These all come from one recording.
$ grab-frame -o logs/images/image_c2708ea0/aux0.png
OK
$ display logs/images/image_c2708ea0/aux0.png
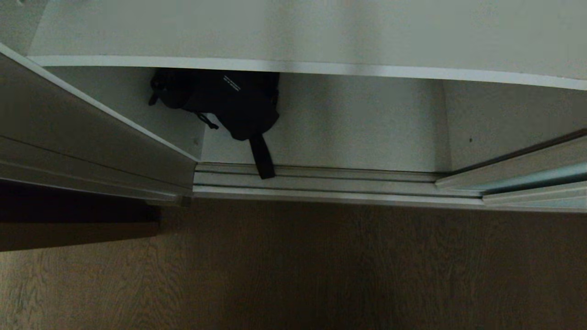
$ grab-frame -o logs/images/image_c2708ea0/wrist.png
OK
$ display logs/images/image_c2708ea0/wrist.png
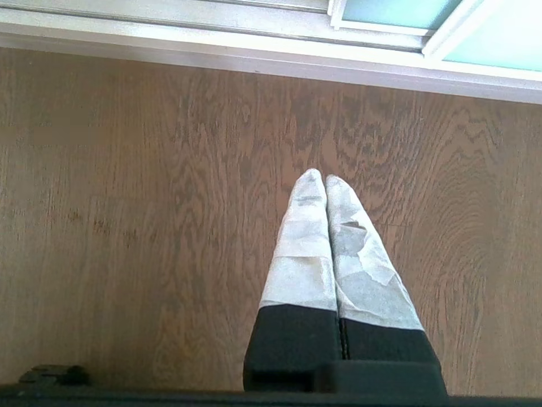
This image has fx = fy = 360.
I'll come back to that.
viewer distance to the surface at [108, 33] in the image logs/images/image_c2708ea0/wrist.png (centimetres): 52
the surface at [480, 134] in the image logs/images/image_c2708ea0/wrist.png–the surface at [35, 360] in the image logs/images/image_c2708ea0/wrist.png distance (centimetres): 81
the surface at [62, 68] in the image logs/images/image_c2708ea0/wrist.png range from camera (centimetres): 60
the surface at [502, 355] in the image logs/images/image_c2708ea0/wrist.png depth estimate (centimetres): 59
